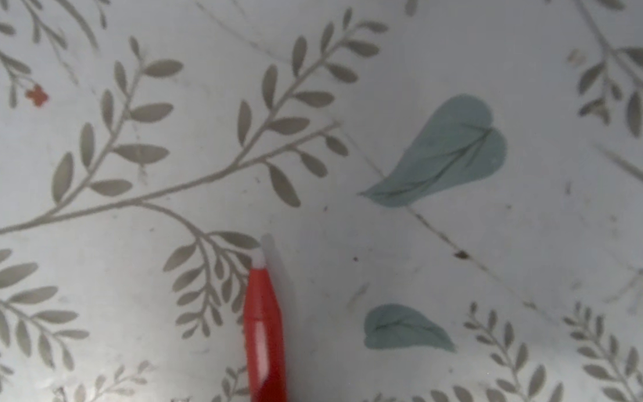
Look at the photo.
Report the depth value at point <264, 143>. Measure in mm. 84 mm
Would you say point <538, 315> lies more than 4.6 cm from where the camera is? yes
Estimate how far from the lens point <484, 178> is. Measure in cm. 9 cm
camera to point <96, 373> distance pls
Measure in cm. 9 cm
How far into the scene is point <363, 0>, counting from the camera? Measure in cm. 8 cm
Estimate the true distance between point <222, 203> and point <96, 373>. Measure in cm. 5 cm
